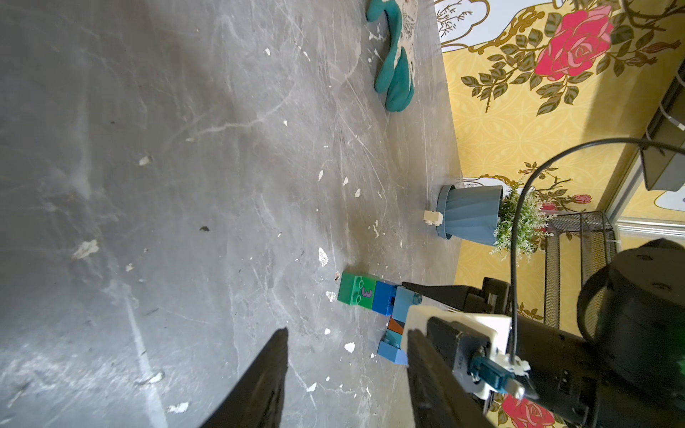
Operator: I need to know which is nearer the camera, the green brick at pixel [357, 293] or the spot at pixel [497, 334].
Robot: spot at pixel [497, 334]
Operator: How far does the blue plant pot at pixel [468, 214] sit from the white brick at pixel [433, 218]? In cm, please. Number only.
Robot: 11.0
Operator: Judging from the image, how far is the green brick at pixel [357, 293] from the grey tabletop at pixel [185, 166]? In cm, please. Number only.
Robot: 21.0
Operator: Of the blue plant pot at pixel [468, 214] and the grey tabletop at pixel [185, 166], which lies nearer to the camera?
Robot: grey tabletop
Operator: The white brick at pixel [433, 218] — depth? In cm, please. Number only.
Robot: 49.6
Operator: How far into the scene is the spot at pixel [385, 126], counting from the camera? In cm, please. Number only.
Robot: 34.5
